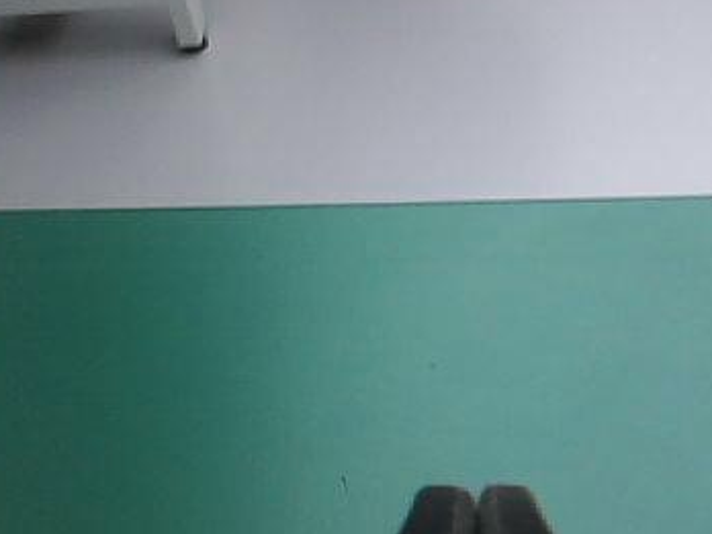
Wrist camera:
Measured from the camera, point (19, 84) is 2360 millimeters away.
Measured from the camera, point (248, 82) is 2287 millimeters away.
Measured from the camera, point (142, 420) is 591 millimeters away.
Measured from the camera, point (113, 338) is 639 millimeters away.
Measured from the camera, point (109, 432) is 588 millimeters away.
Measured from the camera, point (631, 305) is 606 millimeters away.
